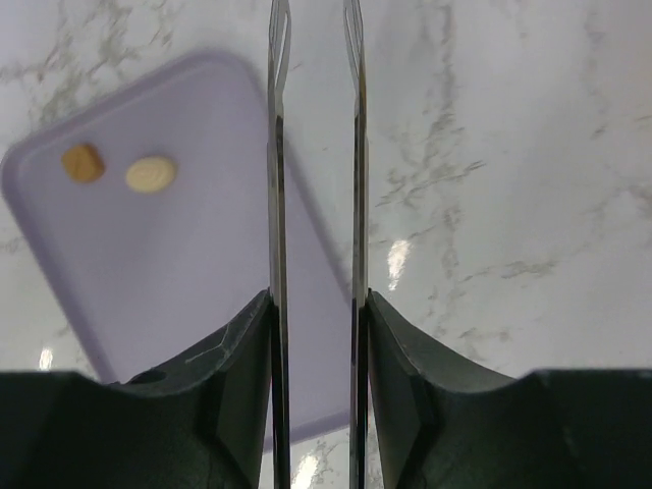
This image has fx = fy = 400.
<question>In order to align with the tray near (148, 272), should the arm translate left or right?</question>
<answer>Left, judging by the image.</answer>
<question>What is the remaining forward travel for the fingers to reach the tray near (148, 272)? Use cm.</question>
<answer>About 11.3 cm, forward only.</answer>
